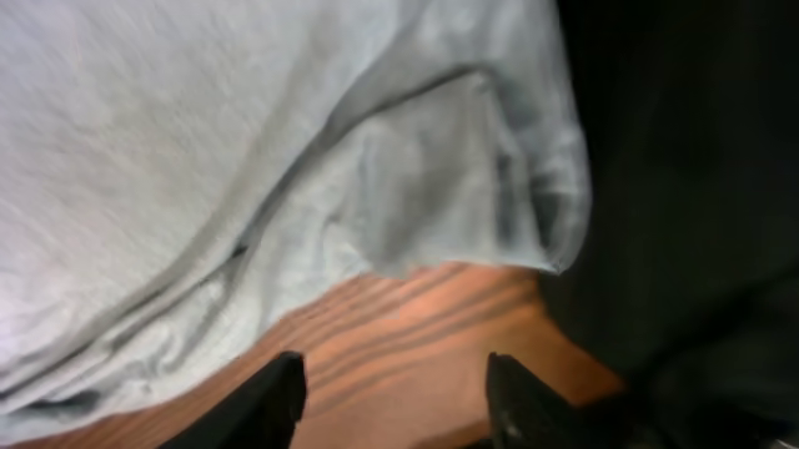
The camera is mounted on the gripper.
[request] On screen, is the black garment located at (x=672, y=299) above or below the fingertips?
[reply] Above.
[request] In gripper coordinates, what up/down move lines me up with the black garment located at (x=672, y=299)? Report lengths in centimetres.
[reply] 2.4 centimetres down.
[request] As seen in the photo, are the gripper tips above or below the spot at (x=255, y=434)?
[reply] Above.
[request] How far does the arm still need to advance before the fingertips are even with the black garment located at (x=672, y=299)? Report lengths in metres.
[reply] Around 0.063 metres.
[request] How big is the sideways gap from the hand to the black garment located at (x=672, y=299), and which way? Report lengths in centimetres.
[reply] 11.0 centimetres right.
